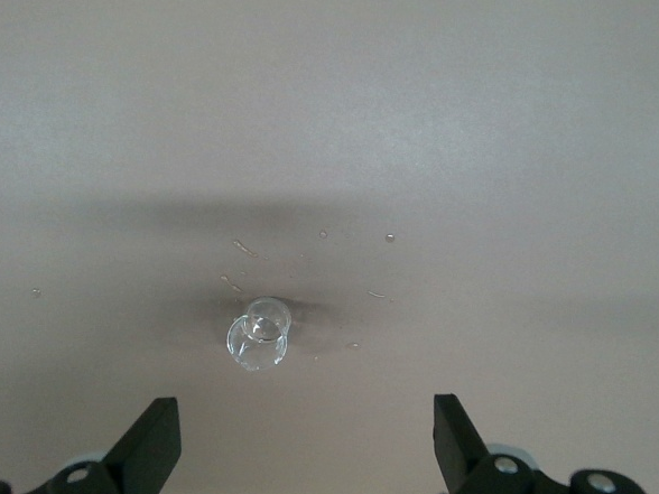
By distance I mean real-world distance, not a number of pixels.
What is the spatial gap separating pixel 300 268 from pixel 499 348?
0.212m

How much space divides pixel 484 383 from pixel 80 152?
445mm

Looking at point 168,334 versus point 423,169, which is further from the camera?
point 168,334

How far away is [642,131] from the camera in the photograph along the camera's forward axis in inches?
15.37

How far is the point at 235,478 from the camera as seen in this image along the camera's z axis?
452mm

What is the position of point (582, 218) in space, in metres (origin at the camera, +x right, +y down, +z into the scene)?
(0.239, -0.027, 0.404)

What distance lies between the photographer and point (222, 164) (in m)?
0.397

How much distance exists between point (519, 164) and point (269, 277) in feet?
0.840

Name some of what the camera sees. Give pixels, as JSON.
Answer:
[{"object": "glass", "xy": [258, 337]}]

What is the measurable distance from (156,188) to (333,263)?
178 mm

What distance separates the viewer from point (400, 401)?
43.6 centimetres

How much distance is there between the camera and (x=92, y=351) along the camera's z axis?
428mm

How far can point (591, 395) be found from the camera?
0.434m

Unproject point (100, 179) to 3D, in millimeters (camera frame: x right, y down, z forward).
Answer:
(-211, -62, 400)

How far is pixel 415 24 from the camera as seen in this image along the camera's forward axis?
37.6cm

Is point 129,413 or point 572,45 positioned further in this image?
point 129,413

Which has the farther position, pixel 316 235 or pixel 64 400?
pixel 64 400

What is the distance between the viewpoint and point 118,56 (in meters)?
0.381
